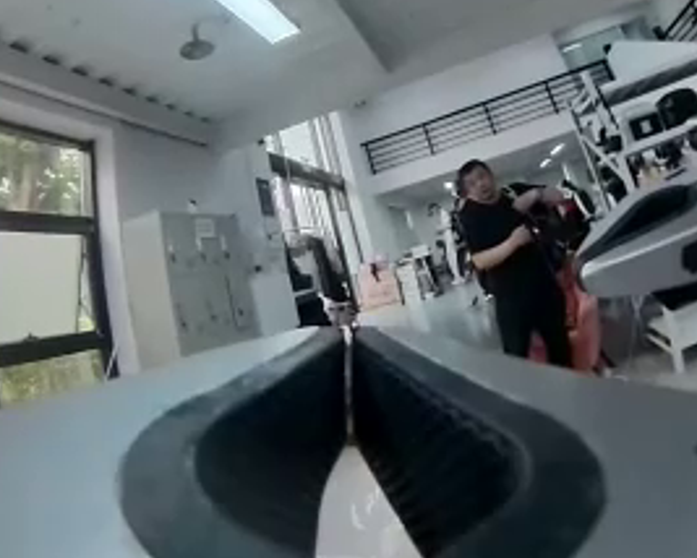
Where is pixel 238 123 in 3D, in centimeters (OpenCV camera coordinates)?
(-109.3, -146.9, 356.3)

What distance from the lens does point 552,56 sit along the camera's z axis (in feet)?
14.13

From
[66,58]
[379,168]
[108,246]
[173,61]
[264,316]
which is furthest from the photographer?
[379,168]

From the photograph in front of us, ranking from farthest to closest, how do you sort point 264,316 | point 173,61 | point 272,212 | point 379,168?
point 379,168 > point 272,212 > point 264,316 > point 173,61

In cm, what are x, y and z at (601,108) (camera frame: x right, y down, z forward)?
(165.2, -97.9, 211.3)

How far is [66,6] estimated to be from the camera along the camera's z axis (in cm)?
153.2

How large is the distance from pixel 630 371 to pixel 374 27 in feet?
10.18

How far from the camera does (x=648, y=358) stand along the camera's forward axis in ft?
8.23

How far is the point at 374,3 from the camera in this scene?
225.8 centimetres

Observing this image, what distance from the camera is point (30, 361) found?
7.250ft

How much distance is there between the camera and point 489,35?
2751mm

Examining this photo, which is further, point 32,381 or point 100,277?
point 100,277

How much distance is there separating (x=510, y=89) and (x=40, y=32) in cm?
508.6

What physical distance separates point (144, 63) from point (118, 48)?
10.79 inches

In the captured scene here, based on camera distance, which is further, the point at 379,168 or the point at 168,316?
the point at 379,168

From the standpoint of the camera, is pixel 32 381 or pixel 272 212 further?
pixel 272 212

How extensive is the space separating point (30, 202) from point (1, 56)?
39.92 inches

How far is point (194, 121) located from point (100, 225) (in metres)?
1.37

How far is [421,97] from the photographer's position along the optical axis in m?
4.85

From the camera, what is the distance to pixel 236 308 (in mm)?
3105

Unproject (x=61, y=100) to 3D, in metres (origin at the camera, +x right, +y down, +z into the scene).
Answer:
(-2.033, -1.092, 2.181)

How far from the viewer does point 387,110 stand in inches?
196.52

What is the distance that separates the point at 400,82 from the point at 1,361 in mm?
3570
